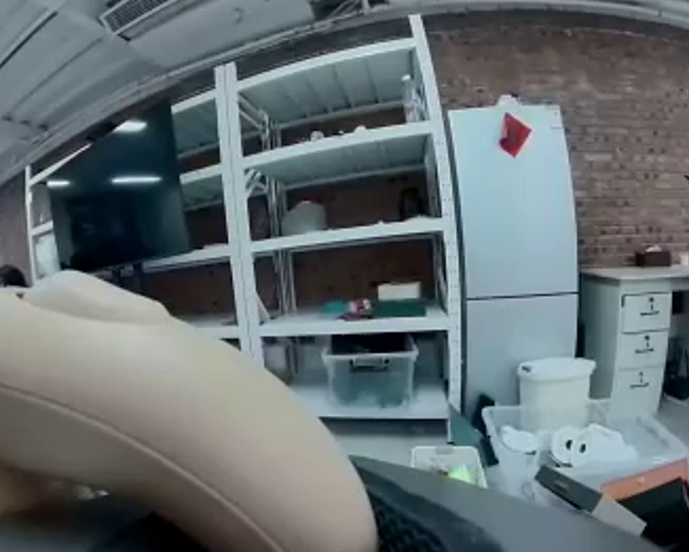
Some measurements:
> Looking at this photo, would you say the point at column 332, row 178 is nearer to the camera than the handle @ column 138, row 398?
No.
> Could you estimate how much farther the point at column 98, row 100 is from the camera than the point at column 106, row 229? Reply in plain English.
Measured from the camera, the point at column 98, row 100 sits behind the point at column 106, row 229 by 1.02 meters.
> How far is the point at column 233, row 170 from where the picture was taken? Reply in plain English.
The camera is separated from the point at column 233, row 170 by 1.51 meters.
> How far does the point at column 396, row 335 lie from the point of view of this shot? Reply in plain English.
The image puts the point at column 396, row 335 at a depth of 1.72 meters.
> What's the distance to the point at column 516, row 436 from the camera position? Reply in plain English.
The point at column 516, row 436 sits 1.00 meters from the camera.
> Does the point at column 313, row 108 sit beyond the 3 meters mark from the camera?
No.
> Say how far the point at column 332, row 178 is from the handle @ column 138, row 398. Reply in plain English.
Measured in 3D, the distance from the point at column 332, row 178 to the handle @ column 138, row 398 is 2.09 meters.
